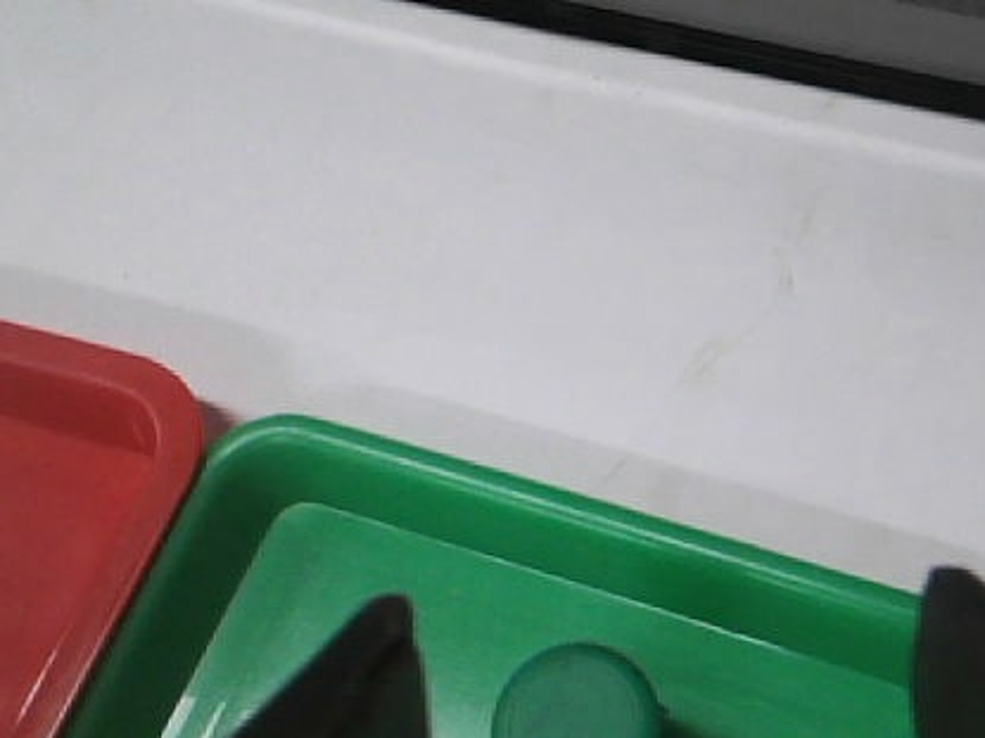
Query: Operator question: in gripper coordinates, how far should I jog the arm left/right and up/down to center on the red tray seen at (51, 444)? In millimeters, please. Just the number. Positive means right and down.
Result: [-206, 95]
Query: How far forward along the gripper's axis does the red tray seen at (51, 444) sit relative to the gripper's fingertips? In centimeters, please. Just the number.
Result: 25.5
